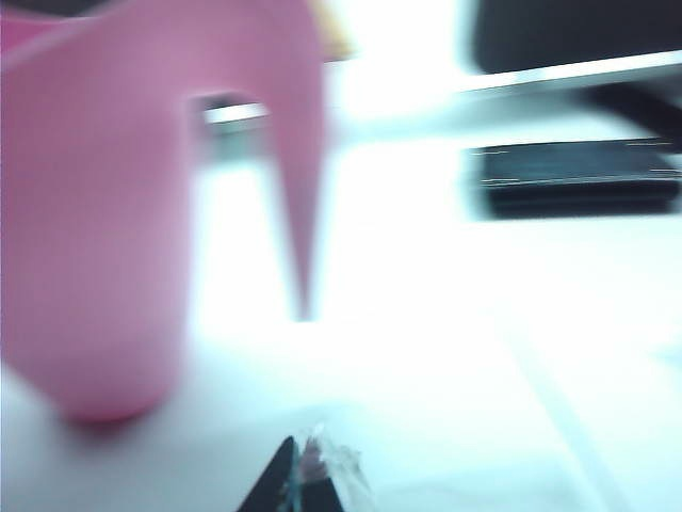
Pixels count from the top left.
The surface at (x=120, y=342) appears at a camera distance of 22.7 centimeters.
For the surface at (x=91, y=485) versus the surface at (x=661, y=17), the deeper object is the surface at (x=661, y=17).
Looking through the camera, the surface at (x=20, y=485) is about 24.5 centimeters away.
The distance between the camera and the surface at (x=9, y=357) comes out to 21.6 centimeters.
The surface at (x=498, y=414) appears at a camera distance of 26.4 centimeters.
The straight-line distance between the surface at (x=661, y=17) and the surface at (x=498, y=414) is 57.8 centimeters.
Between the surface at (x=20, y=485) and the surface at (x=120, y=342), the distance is 9.9 centimeters.
